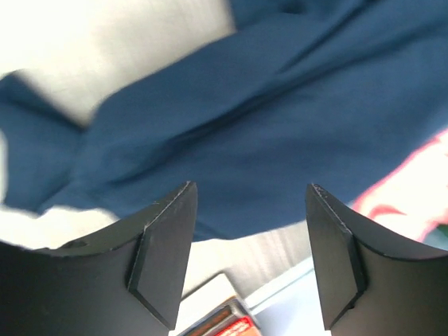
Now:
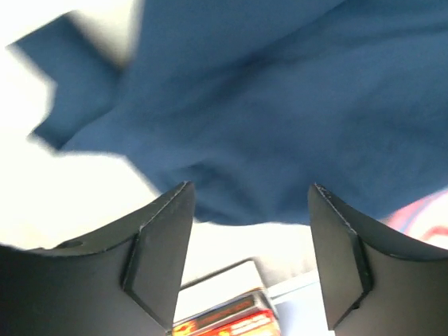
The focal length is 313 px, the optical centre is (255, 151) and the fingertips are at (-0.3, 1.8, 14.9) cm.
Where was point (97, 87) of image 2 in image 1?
[64, 146]
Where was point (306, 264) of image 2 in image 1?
[276, 268]
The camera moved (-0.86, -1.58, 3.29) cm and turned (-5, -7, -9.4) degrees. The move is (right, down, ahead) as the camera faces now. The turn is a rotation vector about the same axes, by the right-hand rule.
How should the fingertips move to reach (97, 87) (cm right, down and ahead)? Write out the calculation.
In image 1: (64, 146)
Lens distortion: too large to triangulate
Depth by eye ~ 22.4 cm
Right of the camera ~ -11.5 cm
Down from the camera ~ -4.7 cm
From the fingertips = (right, down, depth) - fingertips = (-11.5, -4.7, 22.4) - (-0.3, 1.8, 14.9) = (-11.2, -6.5, 7.5) cm
Is that point where the fingertips would close? no
